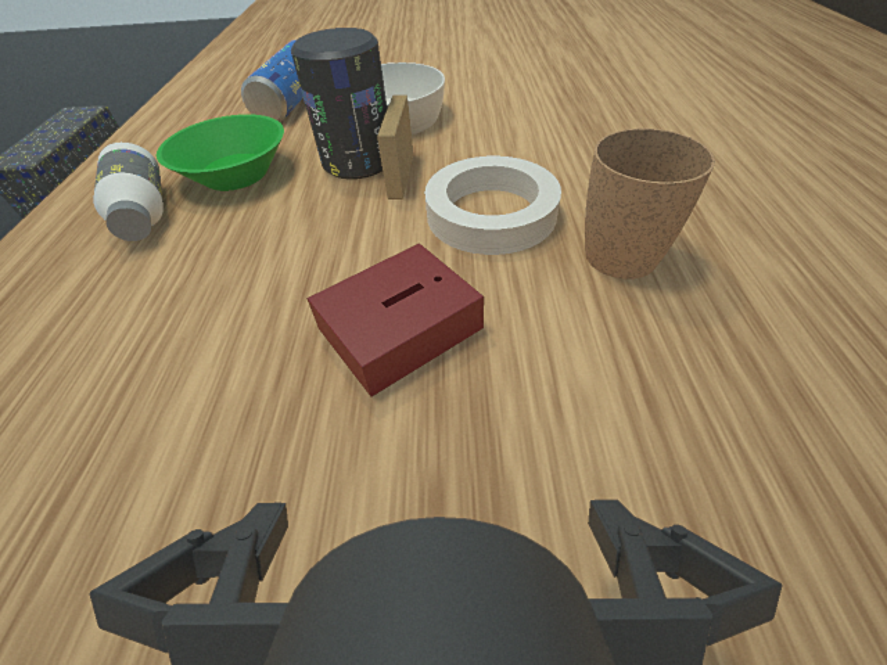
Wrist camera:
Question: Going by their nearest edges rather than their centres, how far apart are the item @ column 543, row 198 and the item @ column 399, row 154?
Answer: 28 millimeters.

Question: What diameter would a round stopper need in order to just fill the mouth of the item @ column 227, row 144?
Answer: 110 millimeters.

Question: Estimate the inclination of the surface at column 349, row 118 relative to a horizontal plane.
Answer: 90°.

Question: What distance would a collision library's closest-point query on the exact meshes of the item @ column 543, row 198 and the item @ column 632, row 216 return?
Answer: 27 millimeters.

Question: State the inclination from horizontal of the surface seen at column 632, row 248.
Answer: 82°.

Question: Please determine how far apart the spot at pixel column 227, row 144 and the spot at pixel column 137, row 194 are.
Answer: 134 millimeters.

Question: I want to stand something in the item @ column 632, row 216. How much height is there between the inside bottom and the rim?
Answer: 77 millimeters.

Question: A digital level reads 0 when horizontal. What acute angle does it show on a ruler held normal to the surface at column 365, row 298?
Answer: 90°.

